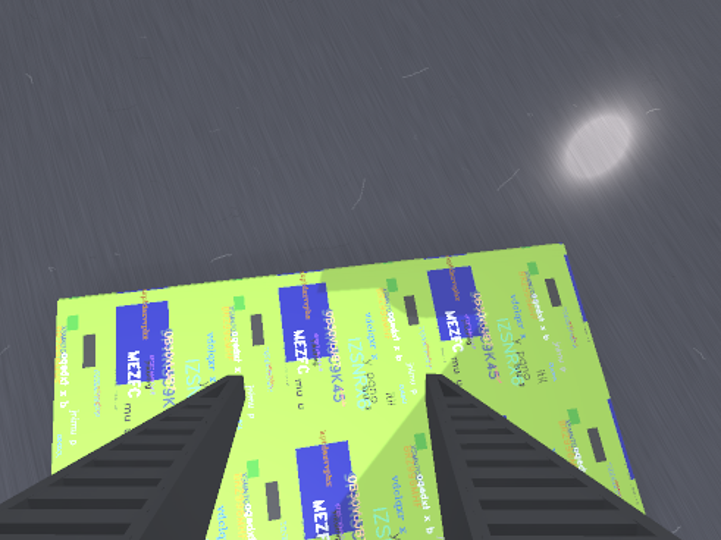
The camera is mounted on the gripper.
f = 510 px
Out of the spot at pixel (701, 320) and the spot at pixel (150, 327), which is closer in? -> The spot at pixel (150, 327).
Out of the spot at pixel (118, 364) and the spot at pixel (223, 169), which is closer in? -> The spot at pixel (118, 364).
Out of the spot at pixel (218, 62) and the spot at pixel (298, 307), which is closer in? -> The spot at pixel (298, 307).
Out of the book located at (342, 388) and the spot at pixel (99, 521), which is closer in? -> The spot at pixel (99, 521).
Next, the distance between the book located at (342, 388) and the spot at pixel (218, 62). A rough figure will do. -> 8 inches.
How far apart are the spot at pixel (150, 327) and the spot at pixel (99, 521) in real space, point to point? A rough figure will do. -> 6 inches.
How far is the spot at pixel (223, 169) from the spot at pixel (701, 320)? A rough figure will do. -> 11 inches.
